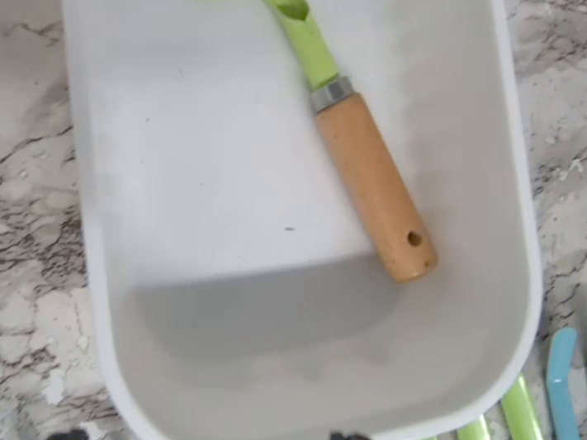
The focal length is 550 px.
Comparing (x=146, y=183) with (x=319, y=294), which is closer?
(x=146, y=183)

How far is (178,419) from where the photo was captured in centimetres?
20.2

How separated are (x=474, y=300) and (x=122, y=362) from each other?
0.141m

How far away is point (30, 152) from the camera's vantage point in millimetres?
217

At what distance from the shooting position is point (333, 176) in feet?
0.866

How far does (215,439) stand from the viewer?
0.652ft

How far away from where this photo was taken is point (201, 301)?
0.796 feet

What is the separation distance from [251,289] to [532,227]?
11.2 centimetres

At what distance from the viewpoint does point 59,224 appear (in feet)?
0.731

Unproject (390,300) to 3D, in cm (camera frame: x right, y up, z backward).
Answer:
(4.2, -3.3, -27.4)

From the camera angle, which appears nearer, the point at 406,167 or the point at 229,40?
the point at 229,40

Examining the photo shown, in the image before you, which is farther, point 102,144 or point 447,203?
point 447,203

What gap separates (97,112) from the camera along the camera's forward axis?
22.5 centimetres

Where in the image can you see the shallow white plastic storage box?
(196, 173)

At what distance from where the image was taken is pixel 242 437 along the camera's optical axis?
0.203 metres

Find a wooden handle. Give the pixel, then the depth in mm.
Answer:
[377, 187], 248 mm

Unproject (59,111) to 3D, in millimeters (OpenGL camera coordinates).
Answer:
(-100, 43, -221)

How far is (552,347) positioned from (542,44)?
0.467ft

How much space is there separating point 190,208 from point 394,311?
0.104m
